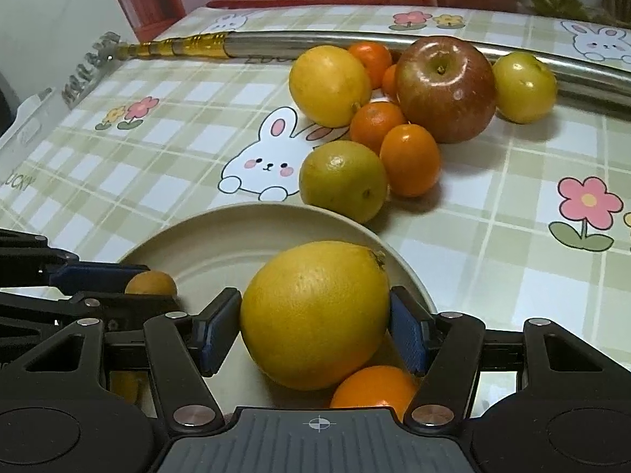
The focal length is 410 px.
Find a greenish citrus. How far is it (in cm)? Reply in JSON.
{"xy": [343, 179], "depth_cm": 20.2}
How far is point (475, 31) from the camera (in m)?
0.35
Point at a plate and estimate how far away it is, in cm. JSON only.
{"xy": [247, 241], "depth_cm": 21.9}
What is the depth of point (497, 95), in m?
0.22
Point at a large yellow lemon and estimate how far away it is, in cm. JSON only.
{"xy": [316, 314], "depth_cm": 11.9}
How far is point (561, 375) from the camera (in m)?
0.06
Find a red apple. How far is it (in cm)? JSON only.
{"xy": [445, 97], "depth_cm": 20.9}
